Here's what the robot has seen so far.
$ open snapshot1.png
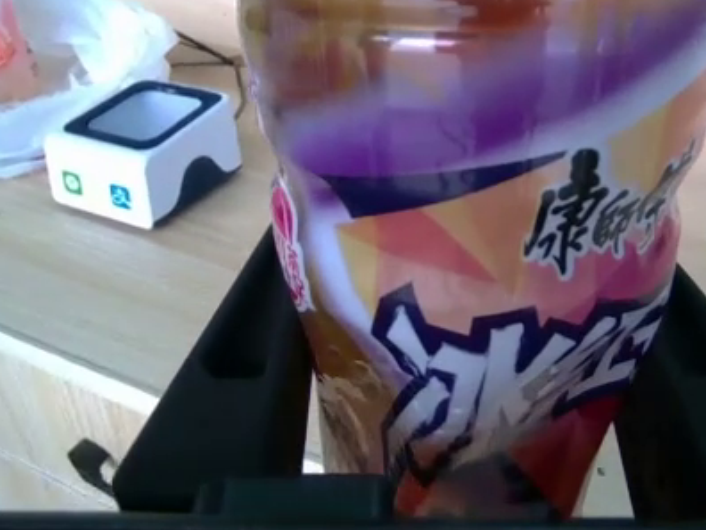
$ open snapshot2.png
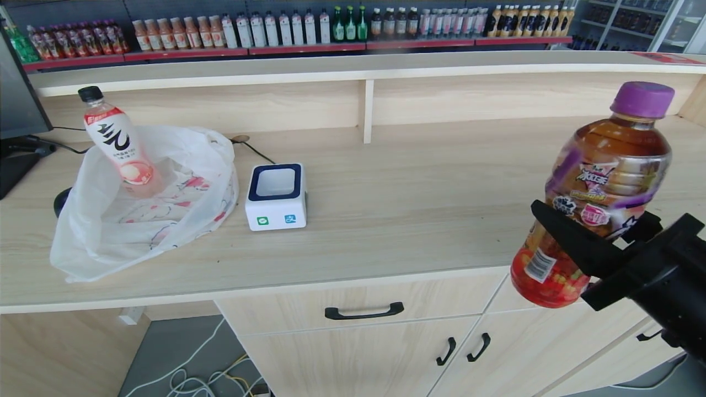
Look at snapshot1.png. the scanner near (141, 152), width Approx. 140 millimetres
